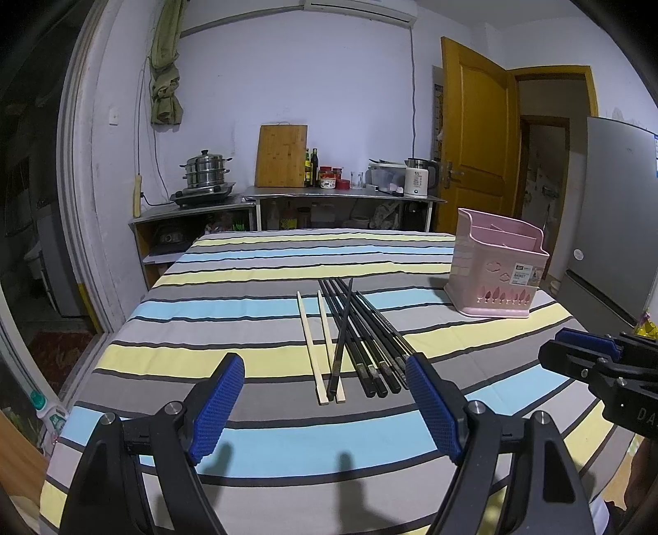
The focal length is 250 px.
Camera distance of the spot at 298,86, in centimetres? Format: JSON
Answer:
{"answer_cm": 130}
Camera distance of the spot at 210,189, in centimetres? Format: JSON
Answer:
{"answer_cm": 117}
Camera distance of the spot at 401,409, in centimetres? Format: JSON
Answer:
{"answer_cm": 20}
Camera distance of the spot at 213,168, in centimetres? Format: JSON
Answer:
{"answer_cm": 121}
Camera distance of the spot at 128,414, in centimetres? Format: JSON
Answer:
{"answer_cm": 16}
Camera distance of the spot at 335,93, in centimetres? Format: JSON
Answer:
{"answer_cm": 136}
